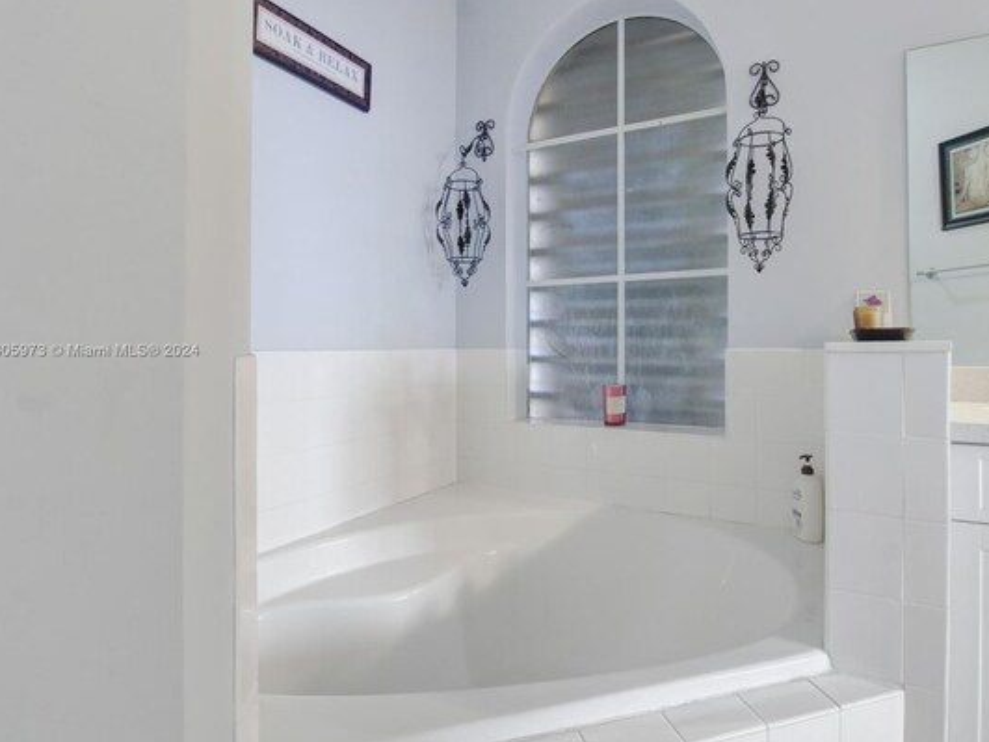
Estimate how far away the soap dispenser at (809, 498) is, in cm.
161.8
